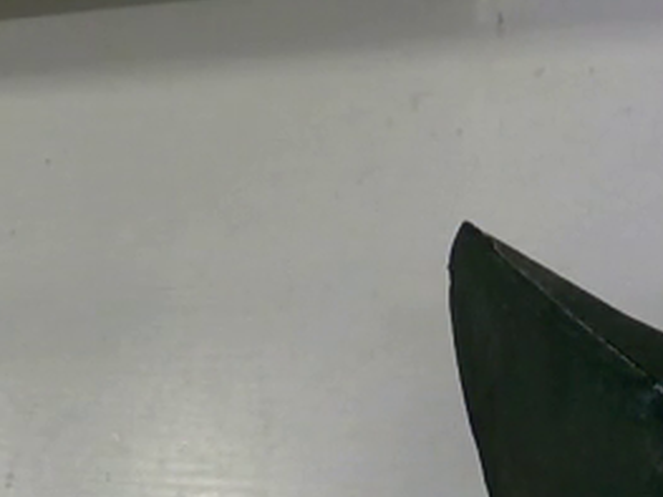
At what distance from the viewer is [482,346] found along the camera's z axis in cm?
13.7

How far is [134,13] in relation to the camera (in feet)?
1.483

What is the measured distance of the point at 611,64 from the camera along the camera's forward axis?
1.341 ft

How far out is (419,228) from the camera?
0.392 metres

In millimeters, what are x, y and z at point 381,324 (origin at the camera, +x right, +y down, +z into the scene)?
(18, 27, 379)

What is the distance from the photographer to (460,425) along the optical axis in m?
0.362

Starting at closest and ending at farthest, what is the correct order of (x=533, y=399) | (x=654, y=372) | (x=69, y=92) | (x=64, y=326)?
1. (x=654, y=372)
2. (x=533, y=399)
3. (x=64, y=326)
4. (x=69, y=92)

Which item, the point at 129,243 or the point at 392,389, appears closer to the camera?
the point at 392,389

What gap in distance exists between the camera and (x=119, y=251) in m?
0.405

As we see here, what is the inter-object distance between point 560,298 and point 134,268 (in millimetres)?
302

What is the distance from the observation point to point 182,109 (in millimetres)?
427

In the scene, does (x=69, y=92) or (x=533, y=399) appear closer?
(x=533, y=399)

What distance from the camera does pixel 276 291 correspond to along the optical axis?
15.33 inches

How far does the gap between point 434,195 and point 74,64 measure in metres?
0.178

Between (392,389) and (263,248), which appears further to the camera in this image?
(263,248)

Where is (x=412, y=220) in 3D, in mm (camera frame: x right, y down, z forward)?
(30, -11, 394)

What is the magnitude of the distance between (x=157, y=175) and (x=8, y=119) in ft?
0.269

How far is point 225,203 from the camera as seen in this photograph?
1.335 feet

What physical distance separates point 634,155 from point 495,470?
0.929 feet

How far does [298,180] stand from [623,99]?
0.131m

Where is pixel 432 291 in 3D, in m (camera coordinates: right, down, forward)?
(0.036, 0.015, 0.382)

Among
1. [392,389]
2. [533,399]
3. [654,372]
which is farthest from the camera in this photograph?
[392,389]
